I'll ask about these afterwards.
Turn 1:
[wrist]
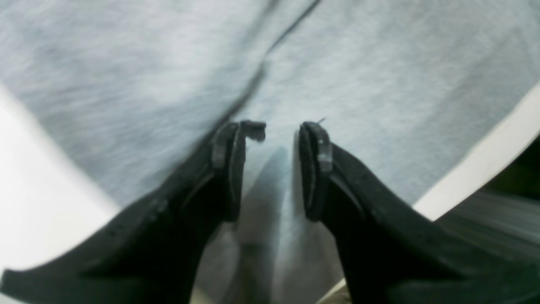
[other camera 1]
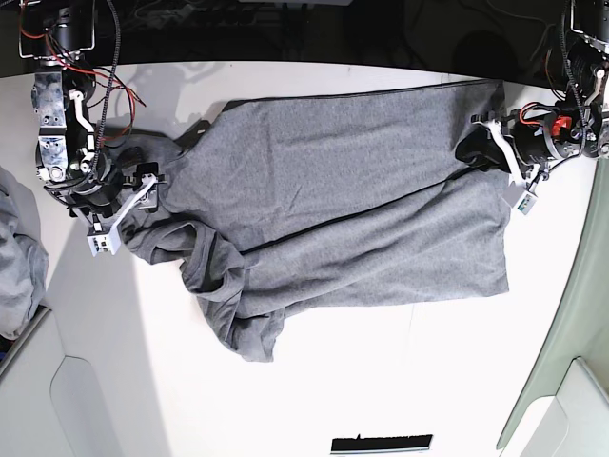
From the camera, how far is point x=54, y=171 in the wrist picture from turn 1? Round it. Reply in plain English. Looks like 0.11 metres.
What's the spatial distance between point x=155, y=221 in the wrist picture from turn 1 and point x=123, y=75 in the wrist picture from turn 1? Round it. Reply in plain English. Estimated: 0.09 metres.
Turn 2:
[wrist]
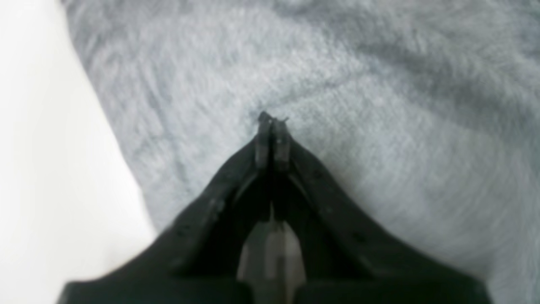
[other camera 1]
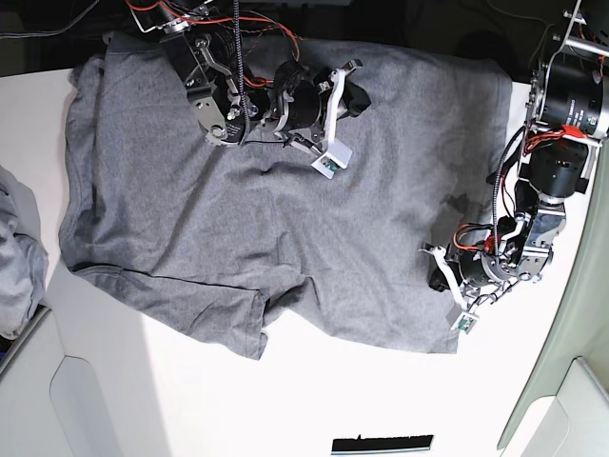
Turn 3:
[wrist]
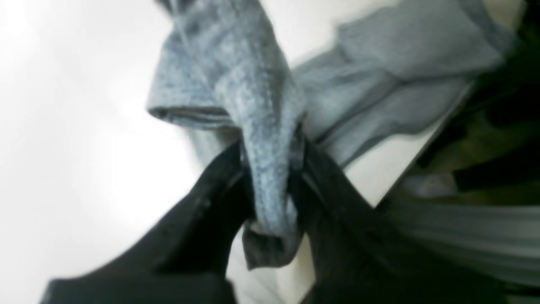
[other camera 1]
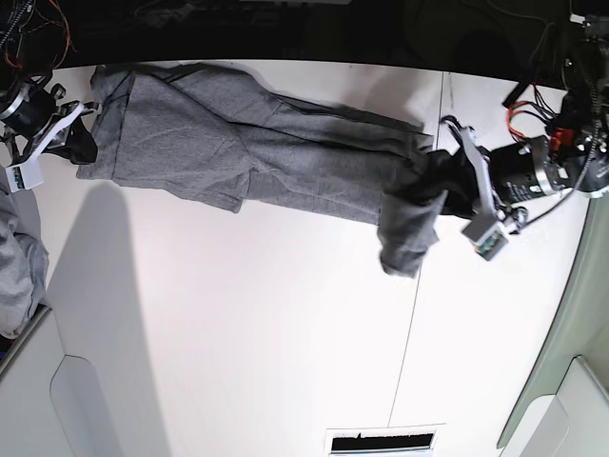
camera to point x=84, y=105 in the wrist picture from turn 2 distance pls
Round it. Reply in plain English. It's roughly 0.15 metres from the lens.
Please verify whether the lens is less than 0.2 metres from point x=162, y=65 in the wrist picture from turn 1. Yep
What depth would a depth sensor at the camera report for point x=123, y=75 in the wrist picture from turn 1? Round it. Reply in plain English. 0.11 metres.
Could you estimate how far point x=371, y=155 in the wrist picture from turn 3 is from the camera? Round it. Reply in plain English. About 0.28 metres.
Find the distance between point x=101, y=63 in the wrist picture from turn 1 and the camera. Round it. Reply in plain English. About 0.11 metres from the camera.
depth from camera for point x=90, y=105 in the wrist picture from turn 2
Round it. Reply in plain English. It's roughly 0.15 metres from the lens.
